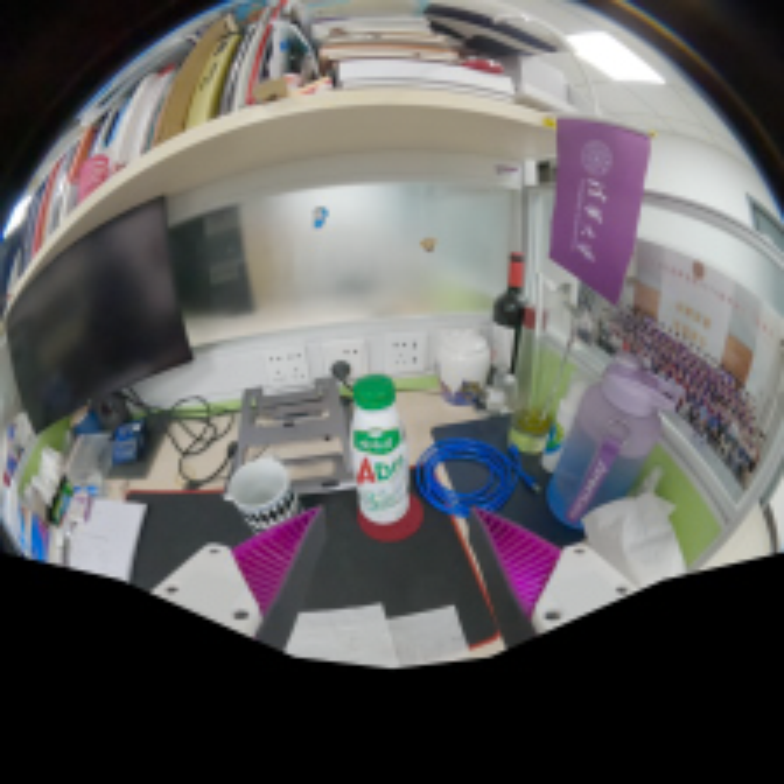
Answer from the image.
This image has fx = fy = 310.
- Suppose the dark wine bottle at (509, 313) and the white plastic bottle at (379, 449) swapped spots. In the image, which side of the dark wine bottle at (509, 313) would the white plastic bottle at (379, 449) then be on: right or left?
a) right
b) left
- a
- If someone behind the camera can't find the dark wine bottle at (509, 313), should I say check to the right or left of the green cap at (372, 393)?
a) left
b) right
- b
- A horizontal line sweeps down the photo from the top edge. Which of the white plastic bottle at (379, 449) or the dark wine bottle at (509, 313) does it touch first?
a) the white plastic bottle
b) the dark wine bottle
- b
